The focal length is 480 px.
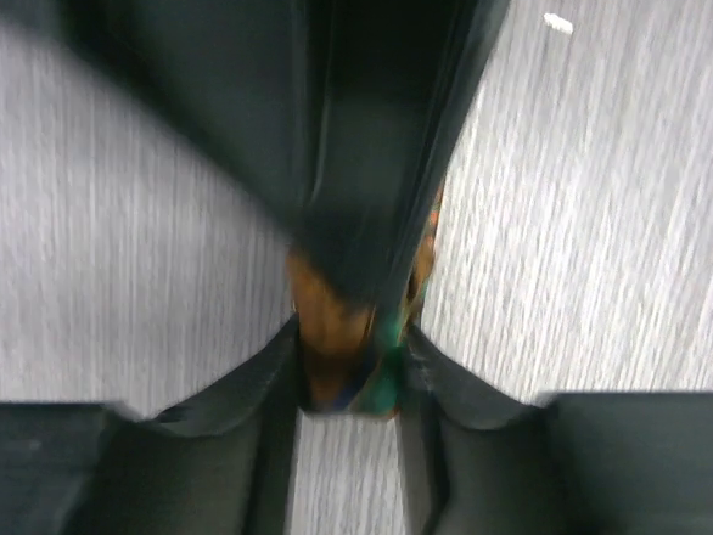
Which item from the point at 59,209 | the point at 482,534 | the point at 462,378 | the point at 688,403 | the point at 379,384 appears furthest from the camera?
the point at 59,209

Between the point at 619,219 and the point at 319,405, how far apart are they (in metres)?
0.108

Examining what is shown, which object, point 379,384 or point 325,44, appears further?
point 379,384

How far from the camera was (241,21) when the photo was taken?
67 mm

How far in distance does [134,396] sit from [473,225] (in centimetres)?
12.6

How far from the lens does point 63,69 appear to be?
0.140m

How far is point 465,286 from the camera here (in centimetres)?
15.3

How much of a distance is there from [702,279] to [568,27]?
9.1 centimetres

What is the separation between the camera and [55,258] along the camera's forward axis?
152mm

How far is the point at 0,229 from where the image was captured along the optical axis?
15.0 cm

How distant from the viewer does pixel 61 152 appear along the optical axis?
0.477 ft

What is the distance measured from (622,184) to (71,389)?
0.630 ft

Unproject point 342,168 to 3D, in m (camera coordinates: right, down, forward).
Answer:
(-0.002, -0.017, 0.080)

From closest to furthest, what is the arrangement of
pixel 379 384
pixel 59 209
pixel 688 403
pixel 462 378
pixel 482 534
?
pixel 688 403, pixel 482 534, pixel 462 378, pixel 379 384, pixel 59 209

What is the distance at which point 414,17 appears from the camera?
62 millimetres

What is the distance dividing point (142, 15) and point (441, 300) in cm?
11.4

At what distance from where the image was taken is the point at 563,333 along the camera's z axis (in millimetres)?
156

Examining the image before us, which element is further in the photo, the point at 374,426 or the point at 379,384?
the point at 374,426

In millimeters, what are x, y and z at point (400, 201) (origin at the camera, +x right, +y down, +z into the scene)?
(8, -12, 84)

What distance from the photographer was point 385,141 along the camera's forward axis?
0.076 metres

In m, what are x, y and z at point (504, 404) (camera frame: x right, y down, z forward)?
(0.025, 0.023, 0.080)

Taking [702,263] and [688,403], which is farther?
[702,263]

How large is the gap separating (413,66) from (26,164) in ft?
0.443
